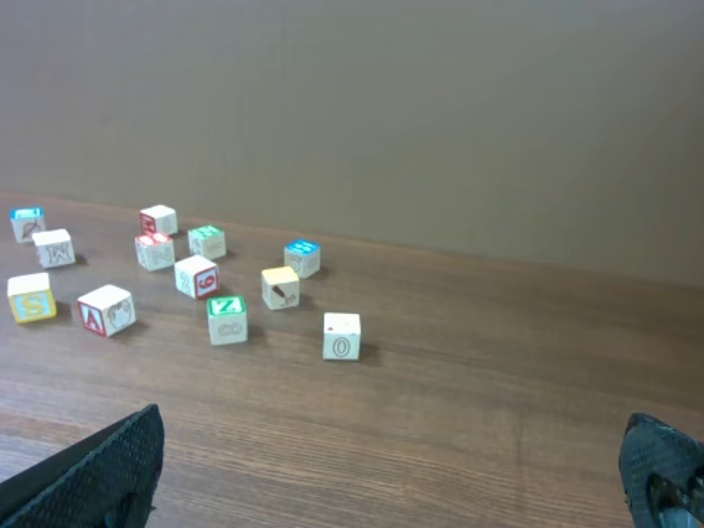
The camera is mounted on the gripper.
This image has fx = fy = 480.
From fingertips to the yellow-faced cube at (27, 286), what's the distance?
444 mm

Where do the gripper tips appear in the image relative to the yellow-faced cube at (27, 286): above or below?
below

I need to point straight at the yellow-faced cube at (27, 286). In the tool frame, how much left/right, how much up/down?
318 mm to the left, 117 mm down

